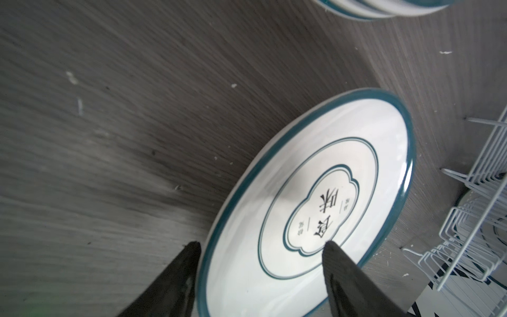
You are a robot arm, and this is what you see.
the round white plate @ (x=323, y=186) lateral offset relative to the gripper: Right: 4.6 cm
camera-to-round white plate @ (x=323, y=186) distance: 12.5 cm
